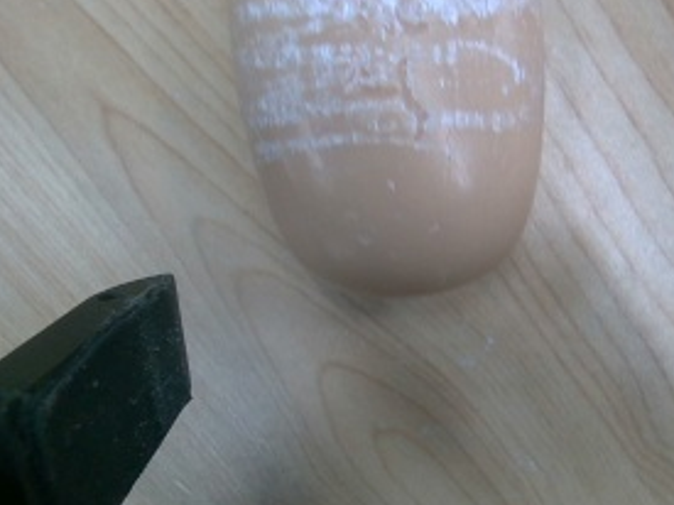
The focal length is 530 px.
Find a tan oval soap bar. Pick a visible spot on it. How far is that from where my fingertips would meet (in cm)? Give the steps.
Where the fingertips would meet: pixel (457, 307), depth ≈ 11.2 cm
Tan oval soap bar: pixel (393, 67), depth ≈ 9.0 cm
Ahead = object depth − fingertip depth = 9.0 − 11.2 = -2.2 cm
Right of the fingertips ≈ -1.3 cm
Down from the fingertips ≈ -4.2 cm
Total distance = √(ahead² + right² + down²) = √((-2.2)² + (-1.3)² + (-4.2)²) = 4.9 cm
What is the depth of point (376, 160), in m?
0.093
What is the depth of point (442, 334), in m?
0.129
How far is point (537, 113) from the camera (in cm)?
10.0
